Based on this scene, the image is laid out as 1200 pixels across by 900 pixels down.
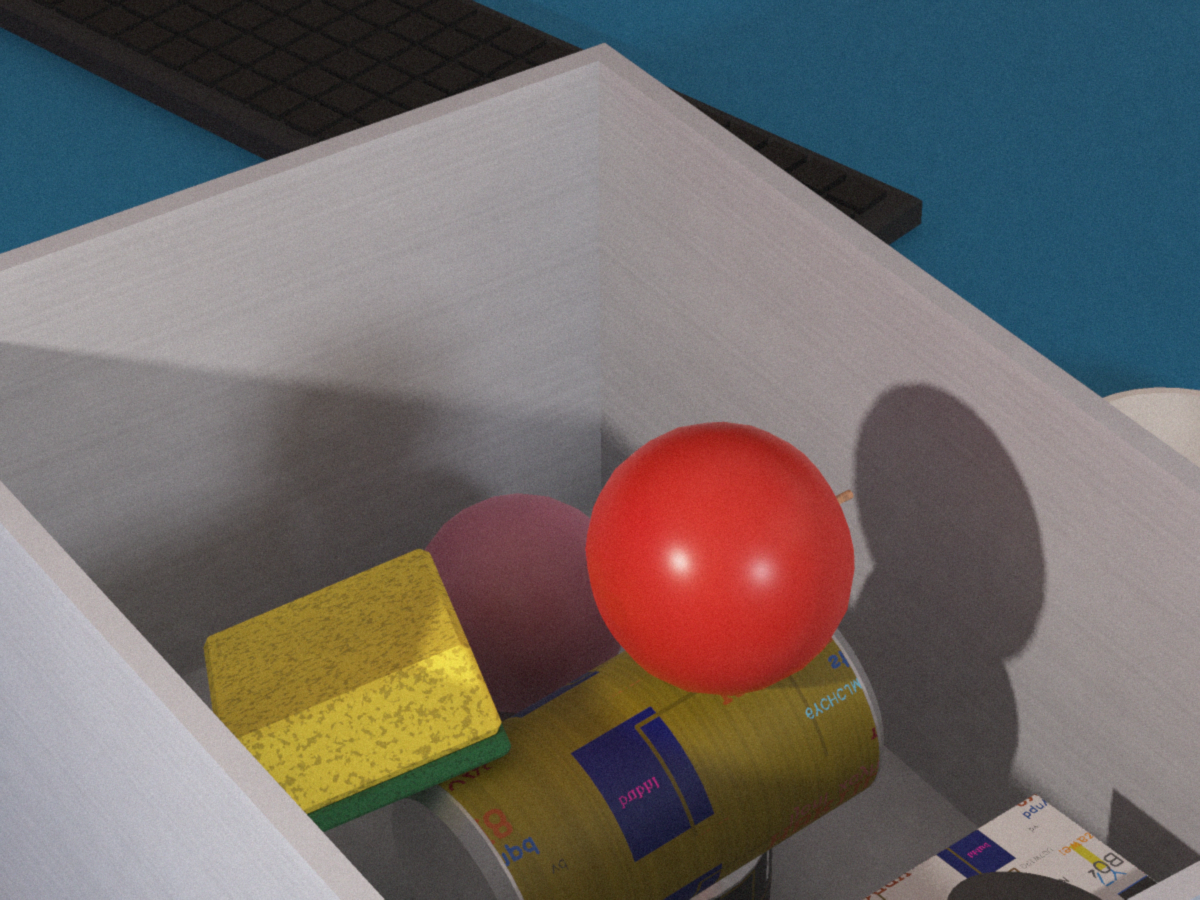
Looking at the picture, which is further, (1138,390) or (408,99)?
(408,99)

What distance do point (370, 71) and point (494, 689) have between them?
39.0 cm

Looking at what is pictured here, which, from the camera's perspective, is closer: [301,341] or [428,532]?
[301,341]

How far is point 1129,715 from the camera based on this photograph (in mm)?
912

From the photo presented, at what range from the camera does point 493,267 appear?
1.046 meters

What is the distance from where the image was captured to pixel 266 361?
3.317 ft

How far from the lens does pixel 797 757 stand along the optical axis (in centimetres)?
89.6

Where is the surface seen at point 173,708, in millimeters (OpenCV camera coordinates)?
(-99, 60, 789)

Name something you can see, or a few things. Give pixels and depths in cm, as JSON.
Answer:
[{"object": "sponge", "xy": [357, 691], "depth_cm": 86.2}, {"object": "can", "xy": [644, 786], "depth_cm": 87.6}]

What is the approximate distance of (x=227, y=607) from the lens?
41.43 inches

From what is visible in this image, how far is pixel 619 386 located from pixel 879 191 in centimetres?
20.6

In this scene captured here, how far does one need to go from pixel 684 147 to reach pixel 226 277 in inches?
5.53

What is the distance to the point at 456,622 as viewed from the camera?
888 millimetres

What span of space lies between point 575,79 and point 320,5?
0.365 meters

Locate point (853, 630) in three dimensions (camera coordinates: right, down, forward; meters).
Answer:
(0.076, 0.054, 1.019)

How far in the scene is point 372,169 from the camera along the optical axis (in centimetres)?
99.8

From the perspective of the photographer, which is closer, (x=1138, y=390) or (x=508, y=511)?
(x=508, y=511)

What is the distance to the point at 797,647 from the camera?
855 mm
